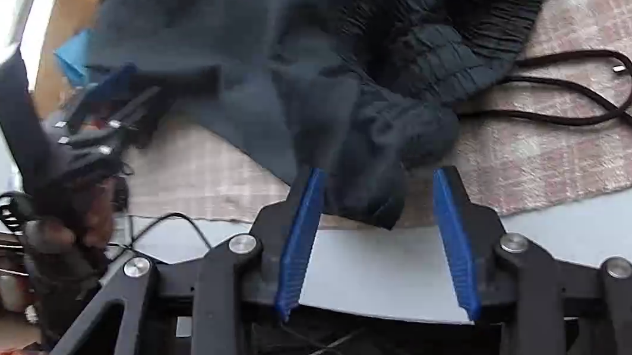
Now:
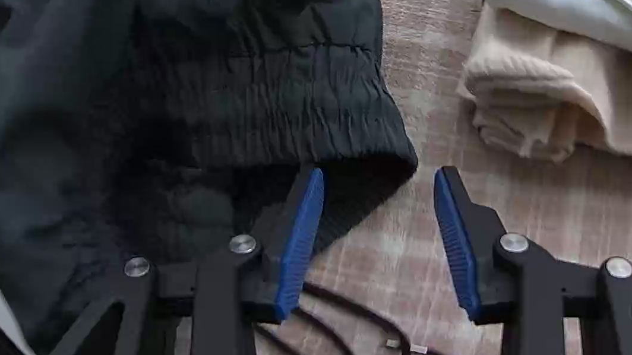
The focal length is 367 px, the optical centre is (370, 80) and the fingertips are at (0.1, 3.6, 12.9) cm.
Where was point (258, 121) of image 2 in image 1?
out of view
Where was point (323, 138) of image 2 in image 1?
out of view
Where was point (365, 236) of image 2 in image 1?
[555, 3]
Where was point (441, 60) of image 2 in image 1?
out of view
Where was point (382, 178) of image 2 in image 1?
out of view
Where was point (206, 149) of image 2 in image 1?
out of view
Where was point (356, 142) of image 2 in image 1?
out of view
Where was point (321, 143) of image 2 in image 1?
out of view
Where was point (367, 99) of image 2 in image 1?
out of view
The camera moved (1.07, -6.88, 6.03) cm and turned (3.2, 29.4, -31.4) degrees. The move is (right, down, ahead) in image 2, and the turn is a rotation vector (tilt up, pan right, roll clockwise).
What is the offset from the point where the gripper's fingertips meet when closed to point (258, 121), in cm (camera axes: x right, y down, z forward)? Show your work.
Match in image 1: out of view, so can't triangulate
Depth ≈ 14.6 cm
Right of the camera ≈ -4.6 cm
Down from the camera ≈ 1.7 cm
From the fingertips = (right, down, depth) - fingertips = (-4.6, 1.7, 14.6) - (0.1, 3.6, 12.9) = (-4.7, -1.9, 1.7) cm
Between the fingers? no
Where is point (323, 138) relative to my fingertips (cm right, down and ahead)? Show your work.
Match in image 1: out of view, so can't triangulate
Depth ≈ 14.5 cm
Right of the camera = (x - centre x) × depth / focal length = (323 - 370) × 14.5 / 367 = -1.9 cm
Down from the camera = (y - centre y) × depth / focal length = (138 - 80) × 14.5 / 367 = 2.3 cm
From the fingertips = (right, down, depth) - fingertips = (-1.9, 2.3, 14.5) - (0.1, 3.6, 12.9) = (-2.0, -1.3, 1.6) cm
Between the fingers? no
